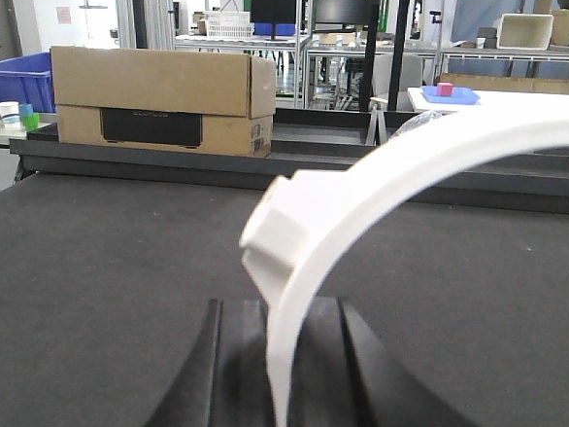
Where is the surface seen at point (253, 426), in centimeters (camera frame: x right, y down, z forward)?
(-0.5, 3.3, 7.5)

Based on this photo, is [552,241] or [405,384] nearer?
[405,384]

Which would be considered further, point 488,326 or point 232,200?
point 232,200

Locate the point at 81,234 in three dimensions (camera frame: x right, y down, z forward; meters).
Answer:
(-0.357, 0.038, 0.846)

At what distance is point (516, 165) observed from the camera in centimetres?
115.7

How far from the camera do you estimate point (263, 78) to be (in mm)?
1069

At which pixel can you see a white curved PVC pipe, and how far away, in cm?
(355, 195), 8.7 cm

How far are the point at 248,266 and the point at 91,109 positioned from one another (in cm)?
107.6

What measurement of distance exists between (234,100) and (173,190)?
23.4cm

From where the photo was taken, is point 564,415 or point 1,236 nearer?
point 564,415

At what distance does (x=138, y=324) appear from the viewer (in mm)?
622

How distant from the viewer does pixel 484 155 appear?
0.291 ft

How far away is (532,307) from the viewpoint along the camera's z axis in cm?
67.3

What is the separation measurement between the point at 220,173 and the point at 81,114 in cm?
34.2

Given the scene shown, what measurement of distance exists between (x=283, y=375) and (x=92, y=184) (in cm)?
107.3

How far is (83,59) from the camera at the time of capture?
1.02m

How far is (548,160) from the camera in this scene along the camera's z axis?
3.731ft

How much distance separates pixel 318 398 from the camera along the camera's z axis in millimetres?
82
